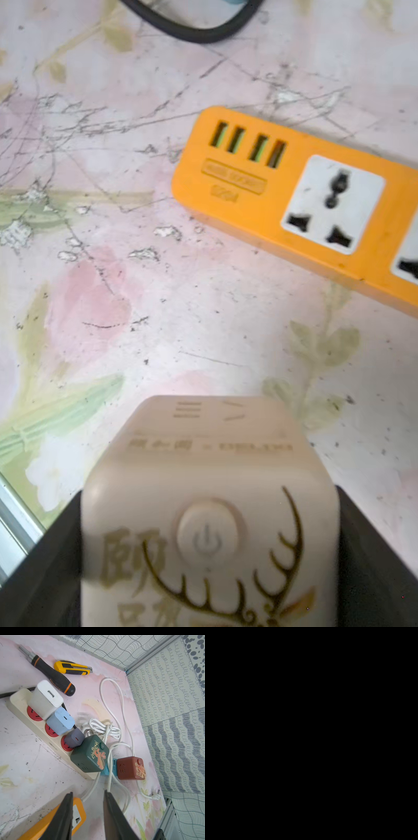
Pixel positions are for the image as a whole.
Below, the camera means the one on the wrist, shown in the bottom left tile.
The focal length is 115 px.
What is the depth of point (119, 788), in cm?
38.5
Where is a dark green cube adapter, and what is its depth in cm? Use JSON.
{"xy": [90, 753], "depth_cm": 22.0}
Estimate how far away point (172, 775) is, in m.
0.62
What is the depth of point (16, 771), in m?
0.21
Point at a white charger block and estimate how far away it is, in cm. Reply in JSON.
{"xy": [45, 700], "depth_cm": 19.5}
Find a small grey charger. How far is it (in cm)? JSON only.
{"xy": [74, 737], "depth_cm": 23.7}
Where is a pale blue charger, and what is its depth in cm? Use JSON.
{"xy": [60, 722], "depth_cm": 21.6}
